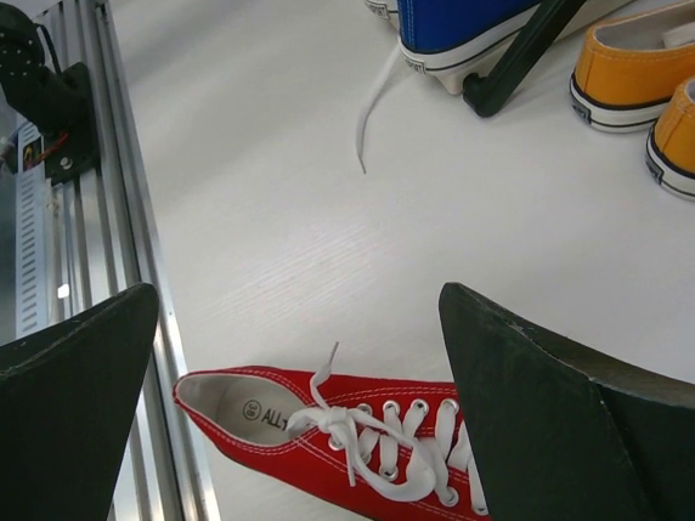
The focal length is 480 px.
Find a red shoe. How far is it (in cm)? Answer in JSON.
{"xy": [258, 412], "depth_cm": 32.3}
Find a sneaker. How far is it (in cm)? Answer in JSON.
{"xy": [637, 58], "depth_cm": 29.0}
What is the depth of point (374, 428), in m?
0.262
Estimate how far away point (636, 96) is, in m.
0.308
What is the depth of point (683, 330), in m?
0.274
